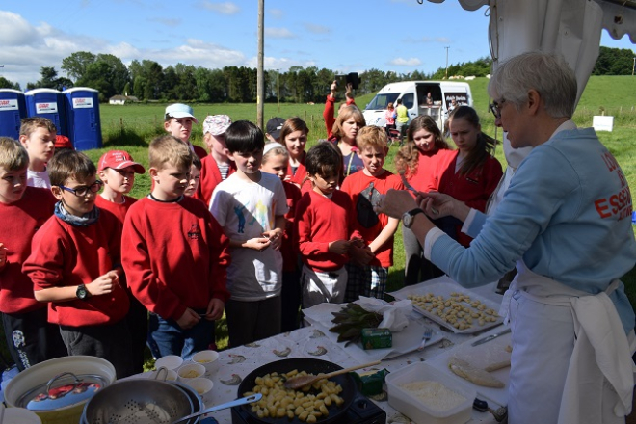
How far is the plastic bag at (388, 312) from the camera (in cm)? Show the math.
Endpoints: (356, 302), (412, 305)
Physical size ≈ 25.6 cm
Apparent size = √((412 − 356)² + (305 − 302)²) = 56 px
Focal length ≈ 460 px
Distance = focal length × physical size / apparent size = 460 × 25.6 / 56 = 210.3 cm
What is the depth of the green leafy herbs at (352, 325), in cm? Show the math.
Endpoints: (331, 320), (382, 320)
Physical size ≈ 22.5 cm
Apparent size = 382 − 331 = 51 px
Distance = focal length × physical size / apparent size = 460 × 22.5 / 51 = 202.9 cm
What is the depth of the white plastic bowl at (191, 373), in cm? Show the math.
Endpoints: (177, 375), (204, 366)
Physical size ≈ 10.2 cm
Apparent size = √((204 − 177)² + (375 − 366)²) = 28 px
Distance = focal length × physical size / apparent size = 460 × 10.2 / 28 = 167.6 cm
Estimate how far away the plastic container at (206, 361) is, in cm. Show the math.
Endpoints: (191, 359), (218, 359)
Physical size ≈ 10.5 cm
Apparent size = 218 − 191 = 27 px
Distance = focal length × physical size / apparent size = 460 × 10.5 / 27 = 178.9 cm
